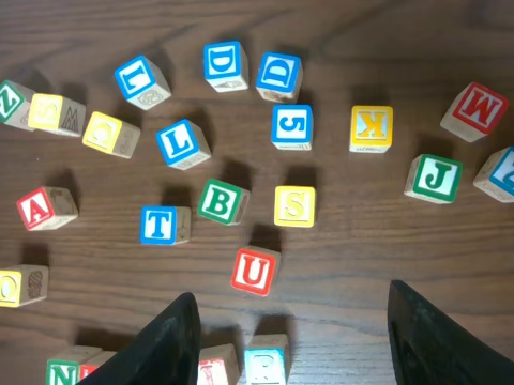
Prompt: Edge to edge, how wide is the yellow-edged block @ <371, 117>? [cm]
Response: 3.0 cm.

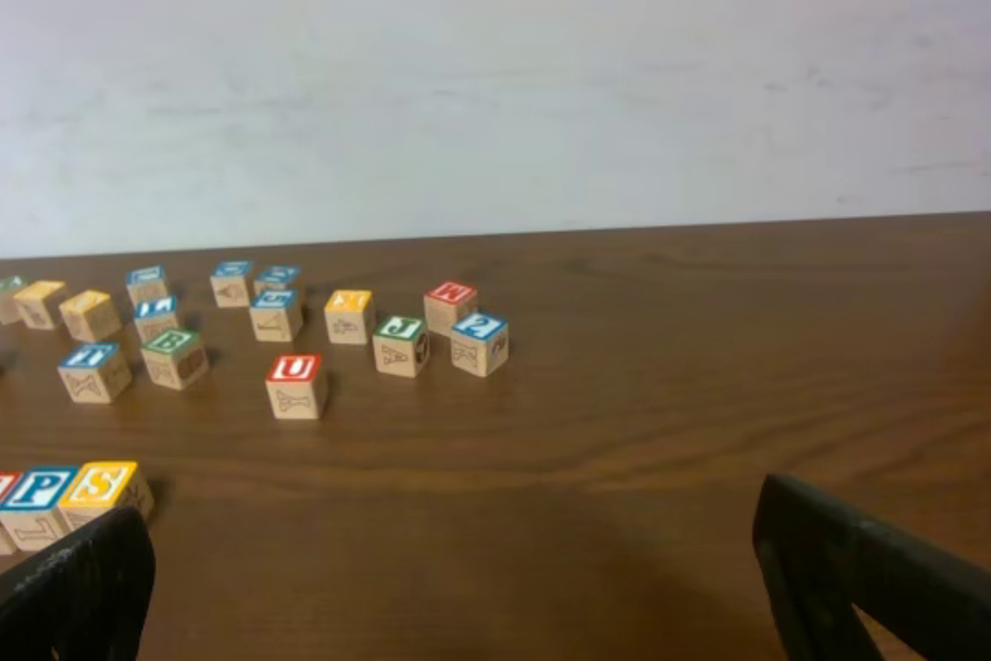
Prompt: Edge to edge, how wide is the block @ <296, 382>? [cm]
Response: 3.6 cm.

